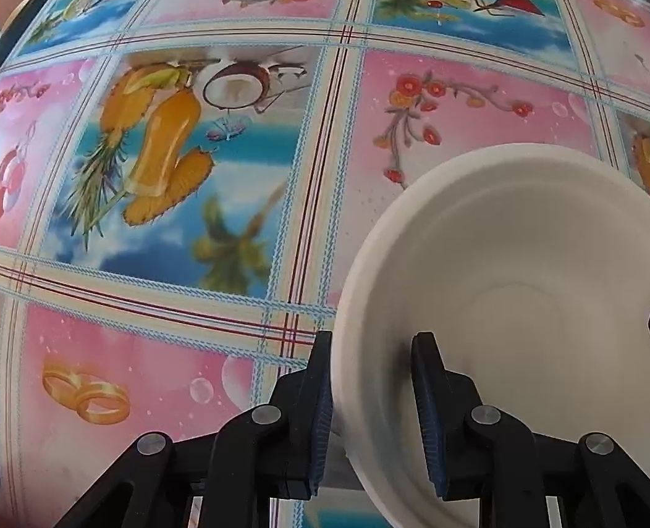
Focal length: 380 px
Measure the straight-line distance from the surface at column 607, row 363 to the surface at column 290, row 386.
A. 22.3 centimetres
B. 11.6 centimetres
B
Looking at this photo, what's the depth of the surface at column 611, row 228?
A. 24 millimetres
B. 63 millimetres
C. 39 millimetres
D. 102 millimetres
D
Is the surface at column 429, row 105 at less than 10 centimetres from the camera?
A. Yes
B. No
B
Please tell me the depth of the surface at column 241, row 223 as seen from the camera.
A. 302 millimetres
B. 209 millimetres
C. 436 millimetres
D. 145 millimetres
D
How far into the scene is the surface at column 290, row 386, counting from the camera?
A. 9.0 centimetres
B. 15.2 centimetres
A
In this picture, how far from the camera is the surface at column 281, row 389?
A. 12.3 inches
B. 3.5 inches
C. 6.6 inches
B
